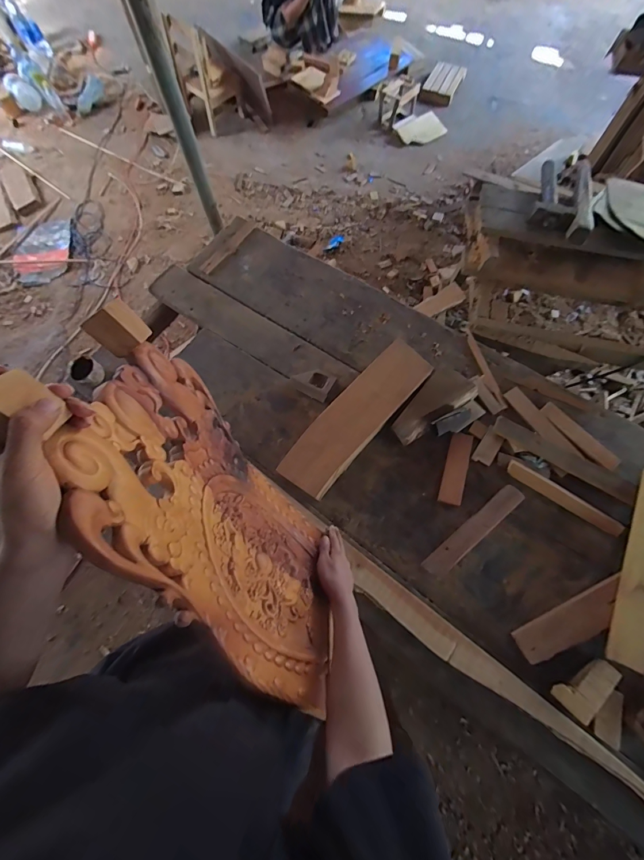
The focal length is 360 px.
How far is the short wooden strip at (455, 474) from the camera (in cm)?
90.0
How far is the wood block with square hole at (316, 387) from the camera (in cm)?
98.7
